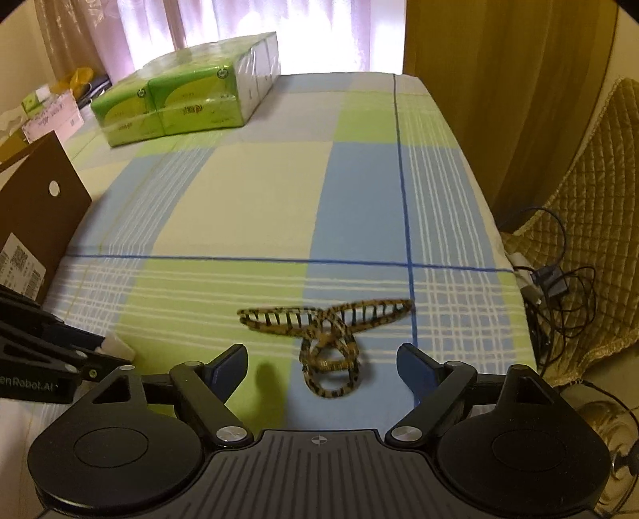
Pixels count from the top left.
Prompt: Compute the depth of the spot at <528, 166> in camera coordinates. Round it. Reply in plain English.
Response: Estimated at 55cm.

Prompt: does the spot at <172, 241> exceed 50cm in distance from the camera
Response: No.

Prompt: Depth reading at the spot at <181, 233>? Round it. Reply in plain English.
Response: Around 25cm.

